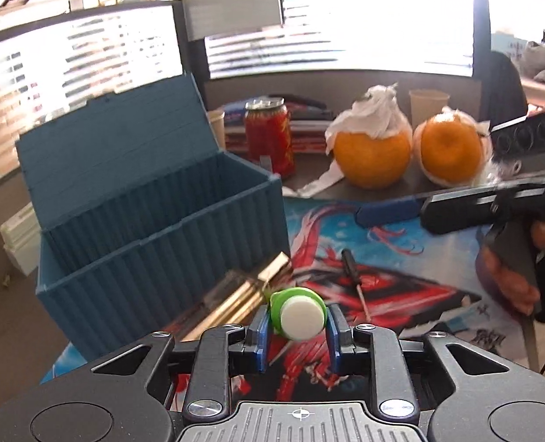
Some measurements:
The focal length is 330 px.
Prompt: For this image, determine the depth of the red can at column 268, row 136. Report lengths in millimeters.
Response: 447

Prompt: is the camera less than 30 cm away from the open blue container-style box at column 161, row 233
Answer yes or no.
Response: yes

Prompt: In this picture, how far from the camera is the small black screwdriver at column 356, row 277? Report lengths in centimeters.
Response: 28.6

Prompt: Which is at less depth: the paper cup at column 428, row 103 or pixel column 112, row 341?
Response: pixel column 112, row 341

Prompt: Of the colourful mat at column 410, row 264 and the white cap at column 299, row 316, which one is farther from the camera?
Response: colourful mat

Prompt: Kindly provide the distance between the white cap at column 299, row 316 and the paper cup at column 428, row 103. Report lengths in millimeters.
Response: 507

